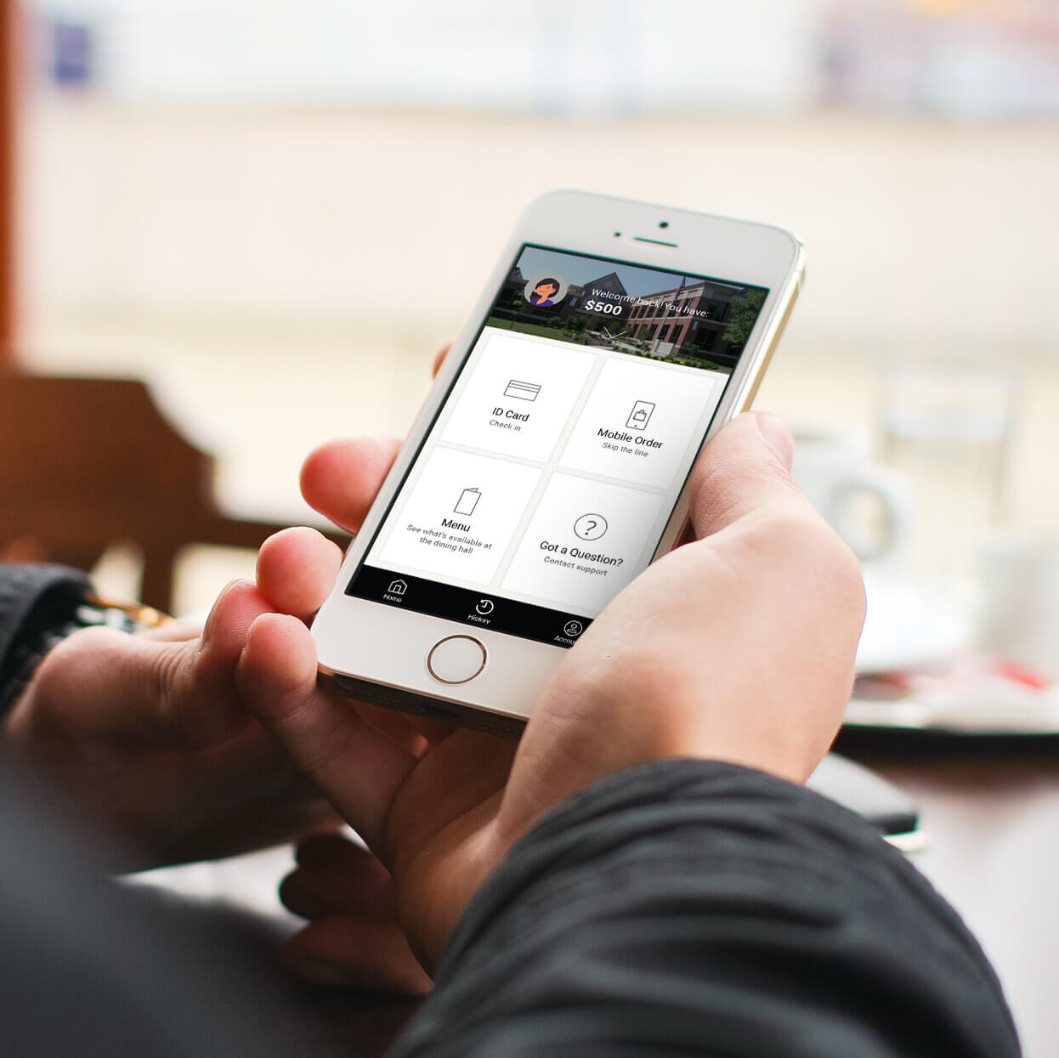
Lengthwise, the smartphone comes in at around 12cm.
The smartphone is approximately 6cm in width.
